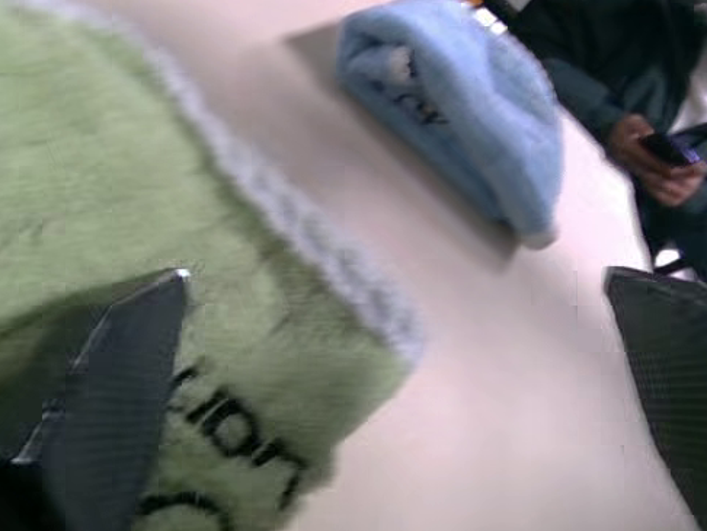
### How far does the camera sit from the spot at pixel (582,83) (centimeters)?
Somewhere near 91.5 cm.

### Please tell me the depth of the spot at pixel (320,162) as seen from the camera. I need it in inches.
The spot at pixel (320,162) sits about 9.5 in away.

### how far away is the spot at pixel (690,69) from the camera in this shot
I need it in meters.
About 0.900 m from the camera.

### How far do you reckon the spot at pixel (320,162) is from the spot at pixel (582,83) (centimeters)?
Around 81.3 cm.

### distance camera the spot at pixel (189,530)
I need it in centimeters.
It's about 8.7 cm away.

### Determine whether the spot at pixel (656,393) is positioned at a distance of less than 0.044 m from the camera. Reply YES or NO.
NO

